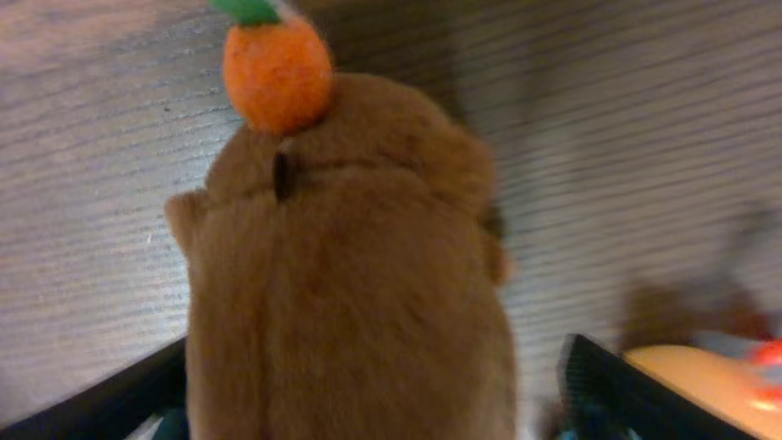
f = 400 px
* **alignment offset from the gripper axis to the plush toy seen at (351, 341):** Left: 0.5 centimetres, up: 2.8 centimetres
